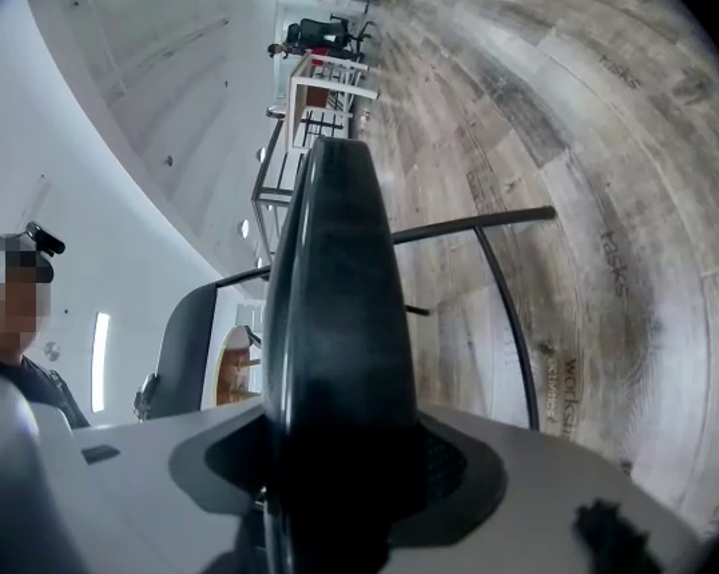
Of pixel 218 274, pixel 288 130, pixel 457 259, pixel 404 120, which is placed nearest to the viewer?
pixel 457 259

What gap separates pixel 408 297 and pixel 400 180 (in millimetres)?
576

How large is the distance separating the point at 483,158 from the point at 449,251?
0.276 metres

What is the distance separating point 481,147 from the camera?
1.475 ft

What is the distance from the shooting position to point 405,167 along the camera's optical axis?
879 millimetres

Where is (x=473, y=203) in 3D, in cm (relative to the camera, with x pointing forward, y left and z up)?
(48.9, -30.7, 22.5)

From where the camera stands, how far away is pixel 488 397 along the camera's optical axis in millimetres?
376

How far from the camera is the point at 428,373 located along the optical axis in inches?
23.49

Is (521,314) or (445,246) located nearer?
(521,314)

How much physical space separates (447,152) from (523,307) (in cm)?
54.8

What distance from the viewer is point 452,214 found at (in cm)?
57.2

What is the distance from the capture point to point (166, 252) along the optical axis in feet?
8.453

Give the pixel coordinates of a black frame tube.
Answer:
(504, 293)

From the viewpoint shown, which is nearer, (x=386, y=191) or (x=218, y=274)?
(x=386, y=191)

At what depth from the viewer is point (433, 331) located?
0.607 meters

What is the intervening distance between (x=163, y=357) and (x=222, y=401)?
0.368 m

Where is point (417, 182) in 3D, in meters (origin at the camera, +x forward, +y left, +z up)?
(0.771, -0.242, 0.430)

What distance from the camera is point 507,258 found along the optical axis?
392 mm
